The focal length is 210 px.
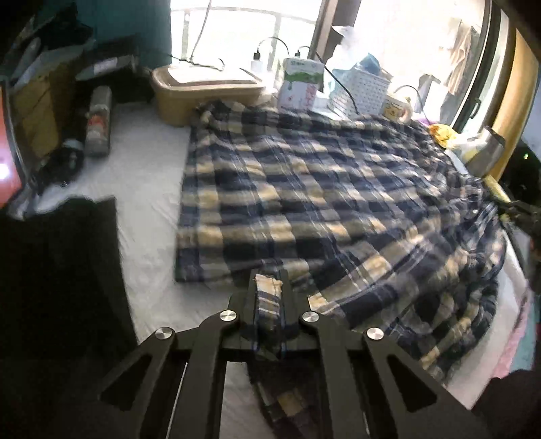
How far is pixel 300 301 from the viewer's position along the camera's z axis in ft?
0.29

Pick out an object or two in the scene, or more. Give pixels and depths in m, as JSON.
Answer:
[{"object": "navy-and-cream plaid pants", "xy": [321, 189], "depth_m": 0.207}, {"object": "mug", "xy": [397, 110], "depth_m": 0.355}, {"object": "tan lidded container", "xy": [200, 91], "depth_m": 0.215}, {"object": "white-covered counter", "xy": [149, 189], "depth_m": 0.179}, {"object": "white perforated basket", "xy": [362, 89], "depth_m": 0.306}, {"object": "carton", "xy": [299, 84], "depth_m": 0.266}]

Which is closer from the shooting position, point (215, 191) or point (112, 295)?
point (112, 295)

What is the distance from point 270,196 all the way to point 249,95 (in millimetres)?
175

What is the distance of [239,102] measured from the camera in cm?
25.8

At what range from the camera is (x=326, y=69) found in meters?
0.33

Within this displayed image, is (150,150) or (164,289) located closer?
(164,289)

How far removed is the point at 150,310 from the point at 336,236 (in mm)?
154

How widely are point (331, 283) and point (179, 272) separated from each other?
0.11 metres

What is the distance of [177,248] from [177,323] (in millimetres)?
54

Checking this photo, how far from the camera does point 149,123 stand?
0.815ft

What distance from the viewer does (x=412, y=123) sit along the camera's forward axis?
1.308ft

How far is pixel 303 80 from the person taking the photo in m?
0.26

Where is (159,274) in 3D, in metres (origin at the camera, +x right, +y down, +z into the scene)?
(-0.080, 0.038, 0.134)

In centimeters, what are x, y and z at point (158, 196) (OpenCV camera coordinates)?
(-10.5, -2.5, 17.7)

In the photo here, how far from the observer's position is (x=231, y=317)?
0.07 metres

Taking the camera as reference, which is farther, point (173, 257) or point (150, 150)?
point (150, 150)

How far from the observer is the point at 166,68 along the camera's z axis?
234mm
